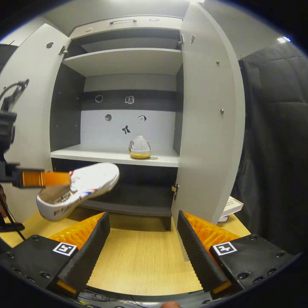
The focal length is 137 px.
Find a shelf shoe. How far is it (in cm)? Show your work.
Position in the image: (140, 147)
Endpoints: (128, 147), (150, 147)
Apparent size = 150 - 128 = 22 px
Physical size ≈ 6.7 cm
Distance from the camera = focal length × physical size / apparent size = 137 × 6.7 / 22 = 41.7 cm
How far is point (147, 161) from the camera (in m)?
0.403
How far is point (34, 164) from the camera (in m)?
0.337
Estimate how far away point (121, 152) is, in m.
0.521
